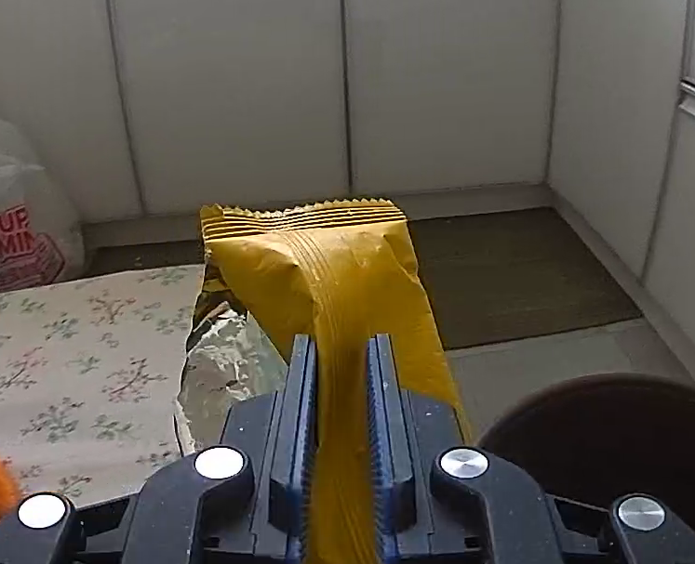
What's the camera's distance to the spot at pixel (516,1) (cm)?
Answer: 91.2 centimetres
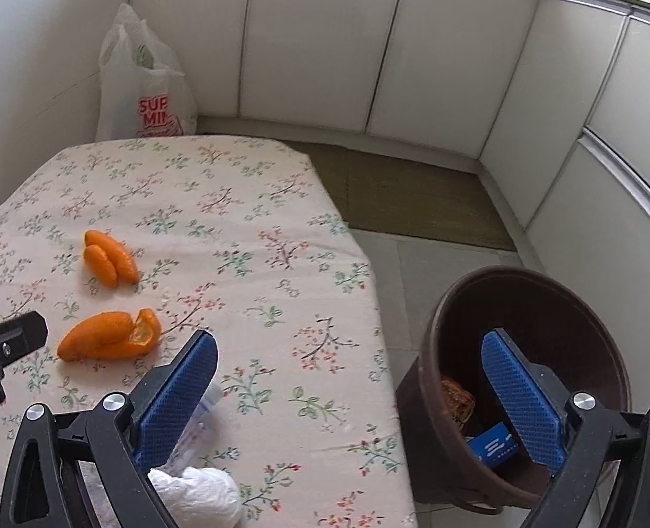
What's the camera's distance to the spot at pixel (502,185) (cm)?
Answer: 84.3 centimetres
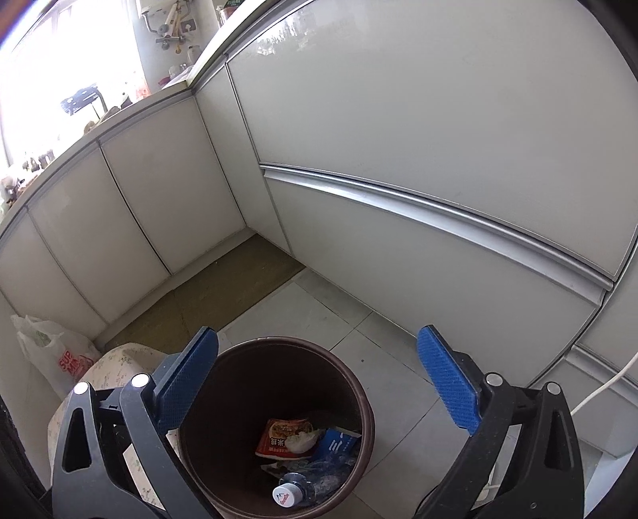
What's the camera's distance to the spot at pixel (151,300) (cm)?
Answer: 89.5 centimetres
